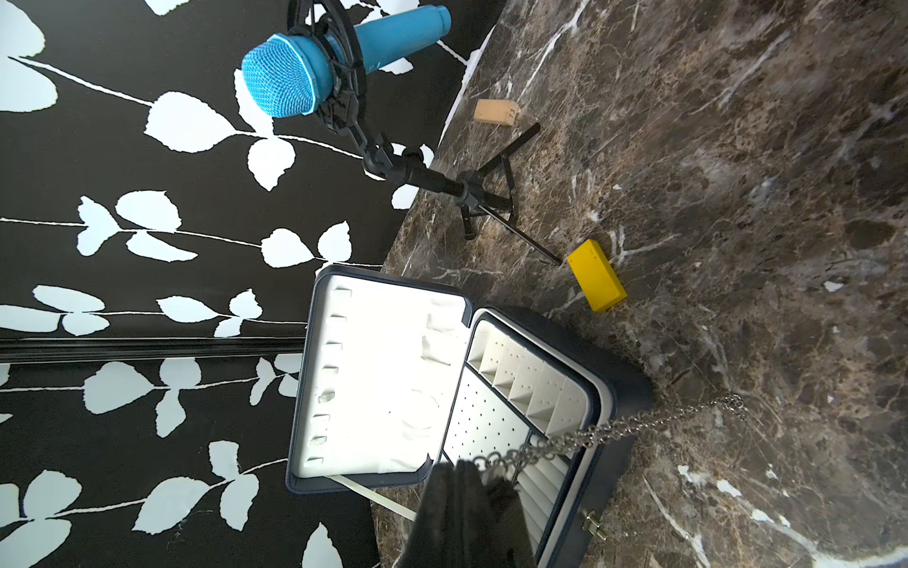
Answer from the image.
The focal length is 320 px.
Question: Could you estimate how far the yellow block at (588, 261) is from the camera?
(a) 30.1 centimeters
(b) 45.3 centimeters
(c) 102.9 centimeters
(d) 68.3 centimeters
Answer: (a) 30.1 centimeters

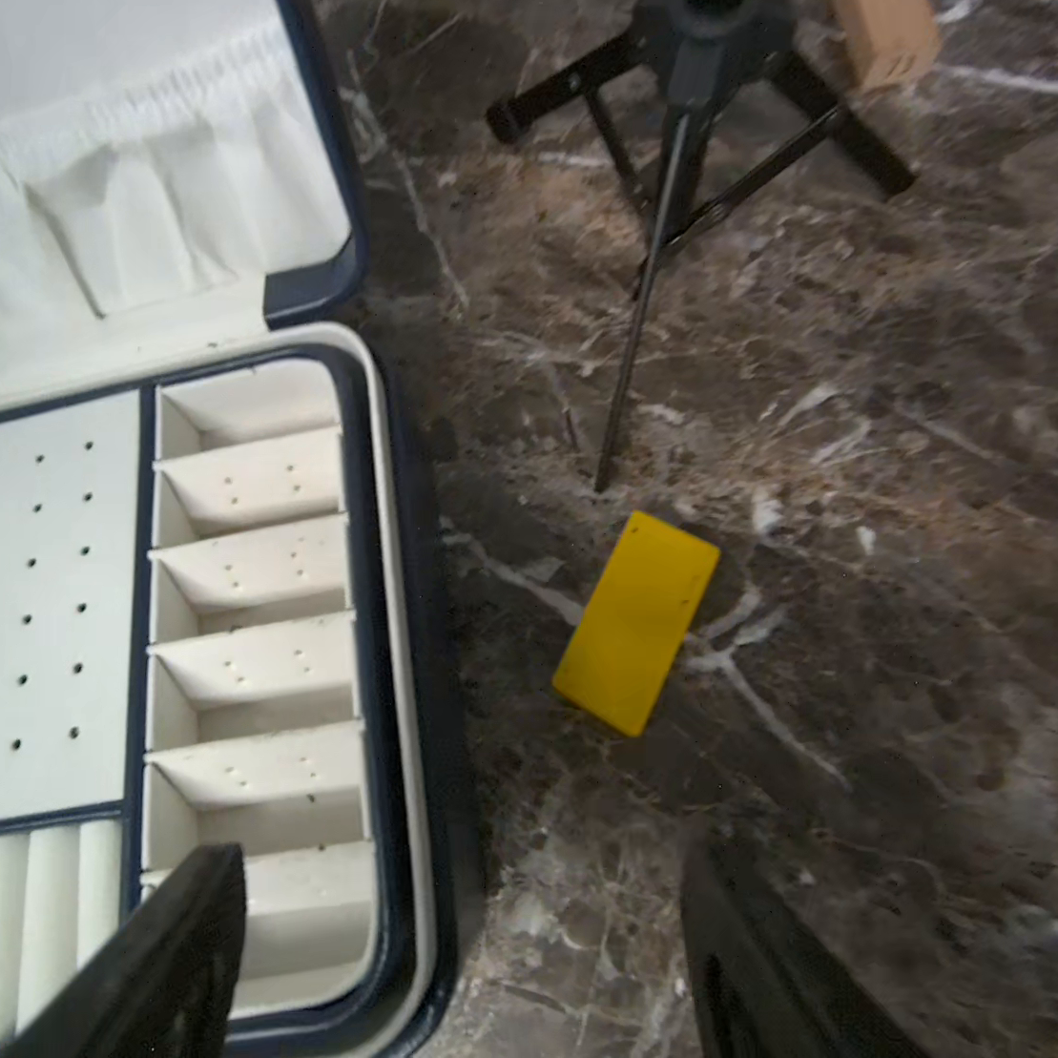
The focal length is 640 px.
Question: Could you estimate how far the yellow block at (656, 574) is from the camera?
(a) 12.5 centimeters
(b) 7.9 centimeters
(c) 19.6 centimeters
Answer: (c) 19.6 centimeters

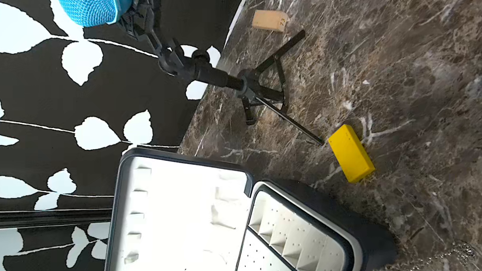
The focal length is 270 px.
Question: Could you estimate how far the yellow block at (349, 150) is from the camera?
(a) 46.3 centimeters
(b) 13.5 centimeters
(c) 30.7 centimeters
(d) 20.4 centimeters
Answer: (c) 30.7 centimeters

